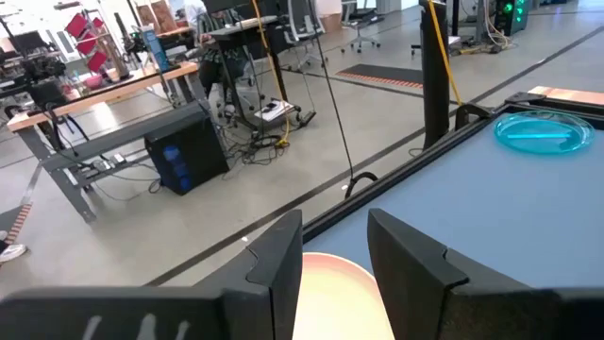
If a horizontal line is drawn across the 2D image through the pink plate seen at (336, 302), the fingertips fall above it.
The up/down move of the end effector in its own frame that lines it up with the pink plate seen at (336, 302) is 0.197 m down.
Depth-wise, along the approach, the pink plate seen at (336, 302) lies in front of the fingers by 0.174 m.
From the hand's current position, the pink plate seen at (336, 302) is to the right.
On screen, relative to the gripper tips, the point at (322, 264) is lower.
